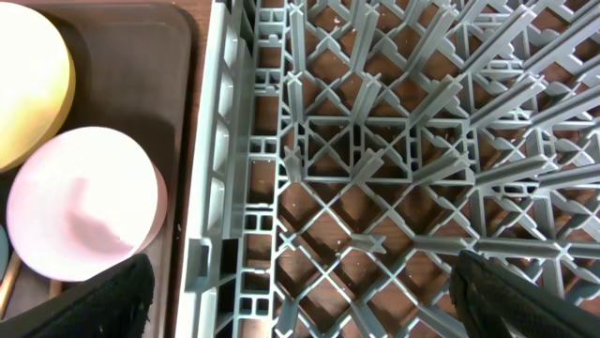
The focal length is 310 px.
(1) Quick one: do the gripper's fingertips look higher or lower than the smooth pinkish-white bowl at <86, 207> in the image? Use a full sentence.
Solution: The gripper's fingertips are lower in the image.
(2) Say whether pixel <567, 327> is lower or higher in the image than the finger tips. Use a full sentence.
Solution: In the image, pixel <567, 327> appears lower than the finger tips.
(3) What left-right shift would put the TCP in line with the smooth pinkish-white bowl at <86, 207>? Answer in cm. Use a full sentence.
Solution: To line the gripper up with the smooth pinkish-white bowl at <86, 207>, it needs to move 19.3 cm left.
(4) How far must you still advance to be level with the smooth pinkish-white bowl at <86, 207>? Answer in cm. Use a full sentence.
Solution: The along-axis distance from the fingertips to the smooth pinkish-white bowl at <86, 207> works out to 16.2 cm.
